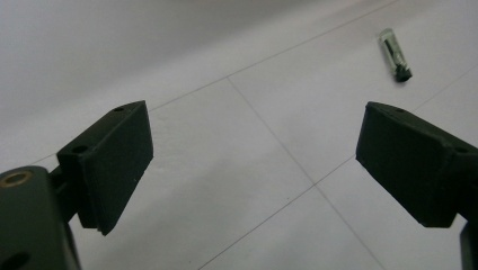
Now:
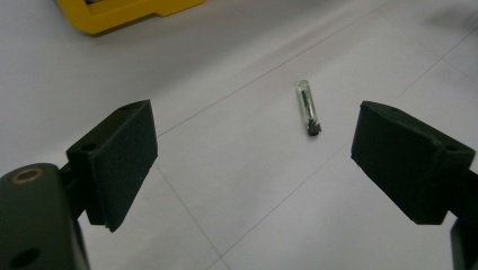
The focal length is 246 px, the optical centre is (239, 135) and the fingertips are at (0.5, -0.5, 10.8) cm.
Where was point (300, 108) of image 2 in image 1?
[384, 56]
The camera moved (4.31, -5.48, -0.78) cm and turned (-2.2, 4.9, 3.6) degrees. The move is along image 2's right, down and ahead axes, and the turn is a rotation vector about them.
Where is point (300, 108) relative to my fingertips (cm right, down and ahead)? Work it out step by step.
In image 1: (384, 56)
Lens distortion: small
Without the rotation = (384, 56) rotated by (2.2, -4.9, -3.6) degrees = (353, 41)
Shift in y = 41 - 108 = -67 px
Pixels from centre = 41 - 135 = -94 px
Depth = (focal length × move down - pixels from centre × move ahead) / shift = (246 × (-5.48) - (-94) × (-0.78)) / (-67) = (-1348.08 - 73.32) / (-67) = -1421.4 / (-67) = 21.2 cm
Right of the camera = (x - centre x) × depth / focal length = (300 - 239) × 21.2 / 246 = 5.3 cm
Down from the camera = (y - centre y) × depth / focal length = (108 - 135) × 21.2 / 246 = -2.3 cm
From the fingertips = (right, down, depth) - fingertips = (5.3, -2.3, 21.2) - (0.5, -0.5, 10.8) = (4.8, -1.8, 10.4) cm
Between the fingers? no
